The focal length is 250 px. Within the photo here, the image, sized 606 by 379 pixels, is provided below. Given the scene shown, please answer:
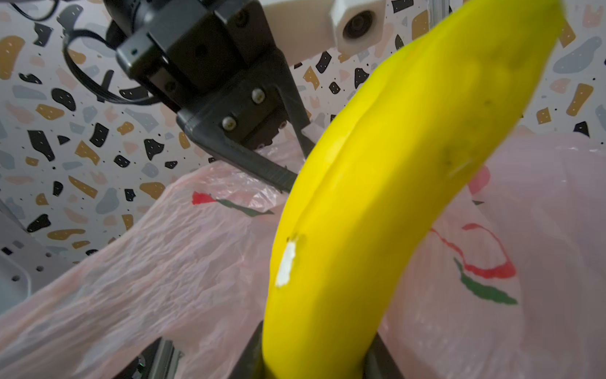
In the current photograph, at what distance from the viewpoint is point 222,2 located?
0.113 meters

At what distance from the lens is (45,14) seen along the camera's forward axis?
1.487ft

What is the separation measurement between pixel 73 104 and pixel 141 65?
0.550m

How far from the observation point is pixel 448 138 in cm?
5.5

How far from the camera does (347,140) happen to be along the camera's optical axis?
6.6 cm

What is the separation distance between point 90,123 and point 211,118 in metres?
0.547

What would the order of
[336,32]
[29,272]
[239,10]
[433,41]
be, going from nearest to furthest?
[433,41]
[239,10]
[336,32]
[29,272]

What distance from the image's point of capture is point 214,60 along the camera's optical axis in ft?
0.411

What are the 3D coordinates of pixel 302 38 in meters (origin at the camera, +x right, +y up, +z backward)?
(0.000, 0.092, -0.162)

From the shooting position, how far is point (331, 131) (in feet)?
0.248

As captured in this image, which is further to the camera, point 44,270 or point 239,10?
point 44,270

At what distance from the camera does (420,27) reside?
1.893 ft

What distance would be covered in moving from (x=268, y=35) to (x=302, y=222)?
4.10 inches

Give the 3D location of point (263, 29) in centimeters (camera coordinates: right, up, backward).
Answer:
(-1.9, 7.4, -12.4)

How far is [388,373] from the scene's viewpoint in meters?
0.065

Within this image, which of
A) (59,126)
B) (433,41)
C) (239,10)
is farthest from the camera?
(59,126)

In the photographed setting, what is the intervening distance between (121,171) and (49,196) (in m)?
0.144

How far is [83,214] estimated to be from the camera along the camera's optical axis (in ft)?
1.844

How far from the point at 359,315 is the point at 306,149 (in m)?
0.084

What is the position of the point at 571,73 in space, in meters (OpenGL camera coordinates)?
(0.438, 0.175, -0.376)

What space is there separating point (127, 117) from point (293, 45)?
508mm

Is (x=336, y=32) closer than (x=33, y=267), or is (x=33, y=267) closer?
(x=336, y=32)

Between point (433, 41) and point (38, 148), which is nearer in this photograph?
point (433, 41)
